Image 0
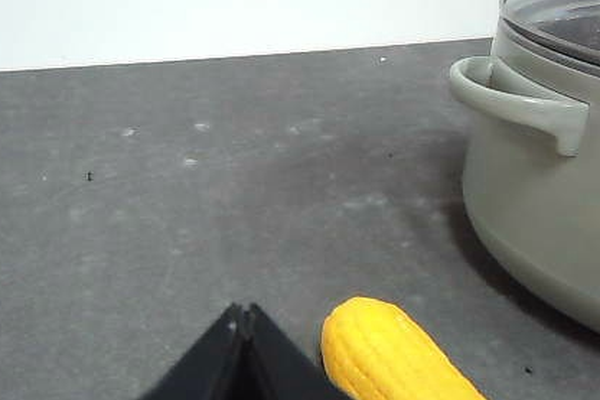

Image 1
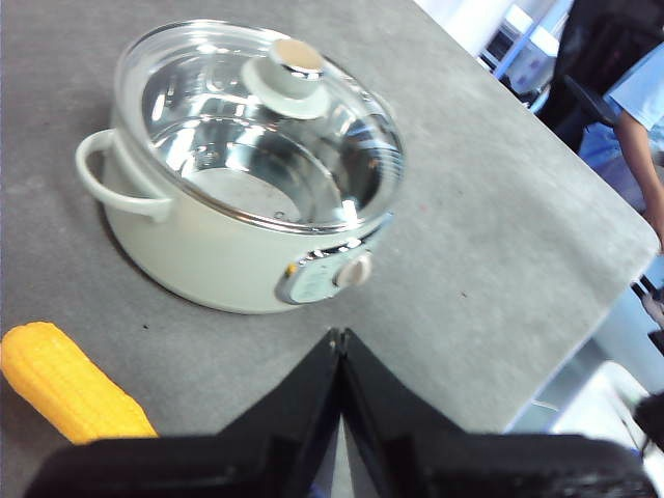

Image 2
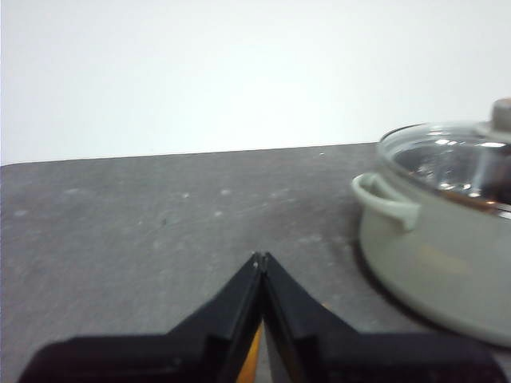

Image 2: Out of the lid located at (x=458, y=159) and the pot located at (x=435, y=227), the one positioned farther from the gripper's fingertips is the lid.
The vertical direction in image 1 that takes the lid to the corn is down.
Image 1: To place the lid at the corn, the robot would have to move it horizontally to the left in the image.
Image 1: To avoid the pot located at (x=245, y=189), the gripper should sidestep right.
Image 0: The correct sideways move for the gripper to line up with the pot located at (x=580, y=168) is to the right.
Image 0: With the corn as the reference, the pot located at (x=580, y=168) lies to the right in the picture.
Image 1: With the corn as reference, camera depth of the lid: farther.
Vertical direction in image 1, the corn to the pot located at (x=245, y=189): up.
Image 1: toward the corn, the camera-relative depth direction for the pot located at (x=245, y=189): closer
